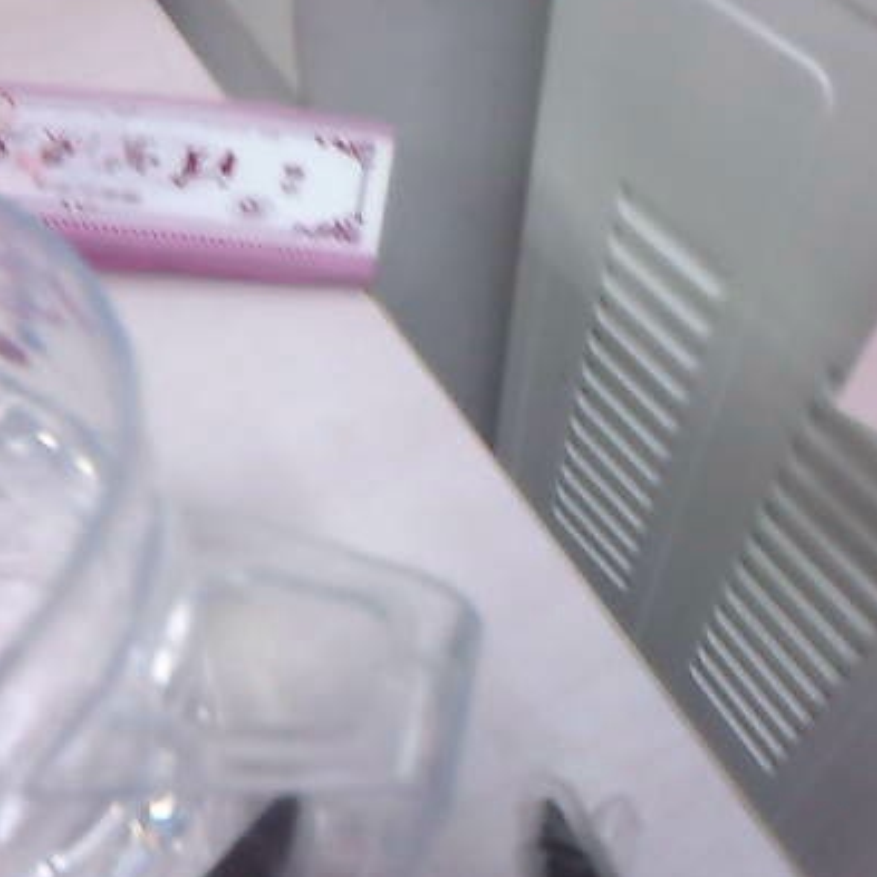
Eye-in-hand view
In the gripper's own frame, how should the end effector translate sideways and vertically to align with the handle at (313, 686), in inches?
left 1.0 inches / down 1.6 inches
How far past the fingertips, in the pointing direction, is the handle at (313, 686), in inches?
2.3 inches
